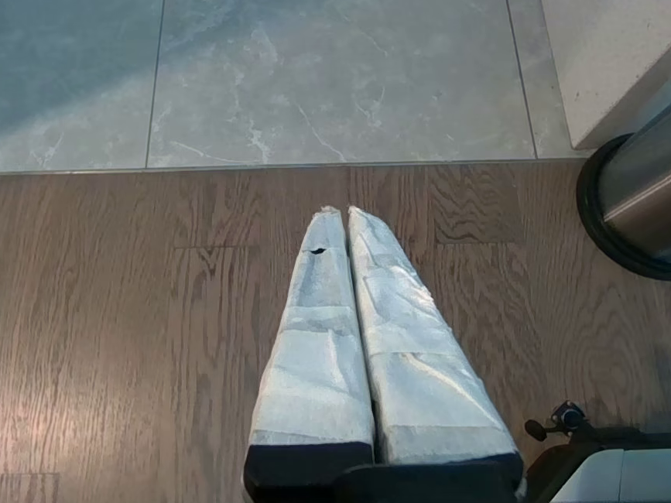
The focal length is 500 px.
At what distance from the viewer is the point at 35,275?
2.339 feet

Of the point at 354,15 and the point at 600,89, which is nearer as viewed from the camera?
the point at 600,89

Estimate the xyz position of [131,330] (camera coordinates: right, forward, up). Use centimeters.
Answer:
(-29.2, 69.6, -11.3)

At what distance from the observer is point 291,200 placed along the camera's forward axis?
770 mm

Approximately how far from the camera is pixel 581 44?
0.78m

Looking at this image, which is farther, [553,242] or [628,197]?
[553,242]

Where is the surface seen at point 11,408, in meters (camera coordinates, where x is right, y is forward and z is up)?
(-0.446, 0.655, -0.216)

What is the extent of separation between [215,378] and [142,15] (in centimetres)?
65.8

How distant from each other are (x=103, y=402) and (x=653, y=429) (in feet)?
2.42

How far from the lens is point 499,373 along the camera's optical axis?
703 mm

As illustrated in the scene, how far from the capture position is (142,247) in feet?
2.41

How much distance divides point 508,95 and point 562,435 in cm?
52.7

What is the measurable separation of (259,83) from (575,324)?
0.61m

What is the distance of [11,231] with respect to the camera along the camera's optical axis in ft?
2.40

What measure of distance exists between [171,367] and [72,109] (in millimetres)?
468

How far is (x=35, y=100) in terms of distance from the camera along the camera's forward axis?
808 mm

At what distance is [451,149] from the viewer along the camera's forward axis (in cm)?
81.1

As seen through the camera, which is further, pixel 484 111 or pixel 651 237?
pixel 484 111

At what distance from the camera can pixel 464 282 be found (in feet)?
2.44

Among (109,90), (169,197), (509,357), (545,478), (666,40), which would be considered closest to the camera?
(545,478)

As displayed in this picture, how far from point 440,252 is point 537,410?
0.25 m

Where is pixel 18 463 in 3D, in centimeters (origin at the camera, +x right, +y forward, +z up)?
(-42.2, 63.5, -28.2)

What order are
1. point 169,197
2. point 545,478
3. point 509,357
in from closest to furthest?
point 545,478
point 509,357
point 169,197
